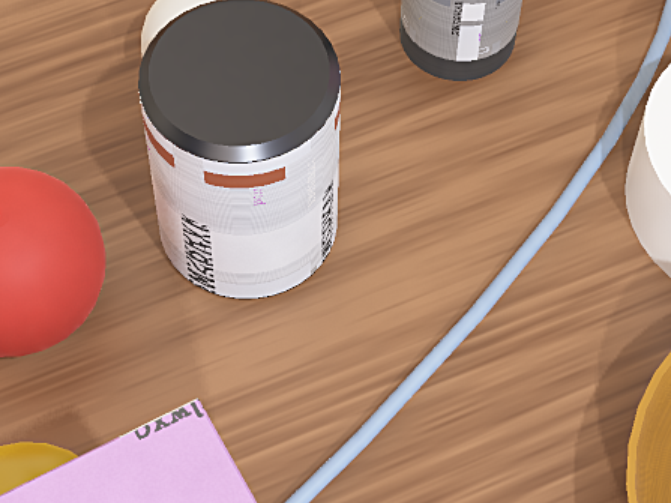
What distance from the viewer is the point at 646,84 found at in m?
0.737

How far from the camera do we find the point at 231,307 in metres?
0.685

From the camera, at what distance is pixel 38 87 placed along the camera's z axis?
2.422 feet

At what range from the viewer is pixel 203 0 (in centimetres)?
69.2

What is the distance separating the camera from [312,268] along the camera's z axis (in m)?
0.684

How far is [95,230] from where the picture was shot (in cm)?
64.7

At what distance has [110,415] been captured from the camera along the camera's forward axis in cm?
66.0
